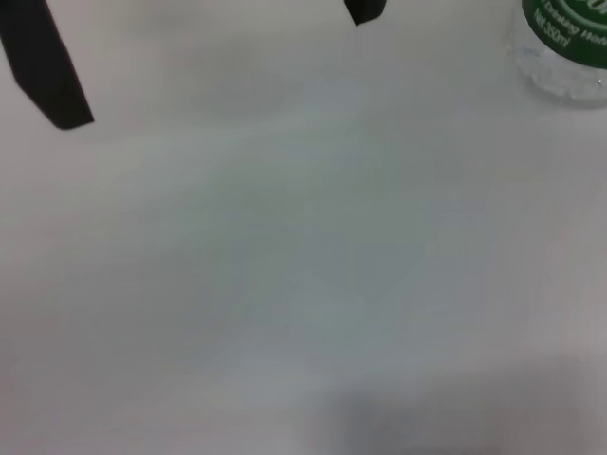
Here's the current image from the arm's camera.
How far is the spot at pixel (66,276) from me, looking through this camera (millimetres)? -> ~220 mm
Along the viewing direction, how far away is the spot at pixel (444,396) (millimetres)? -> ~198 mm
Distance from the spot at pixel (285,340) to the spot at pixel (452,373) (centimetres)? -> ~5.9 cm
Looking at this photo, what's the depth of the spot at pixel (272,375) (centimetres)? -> ~20.4 cm
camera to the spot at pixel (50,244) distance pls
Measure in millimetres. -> ~225 mm
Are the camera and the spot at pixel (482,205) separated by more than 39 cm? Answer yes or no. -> No
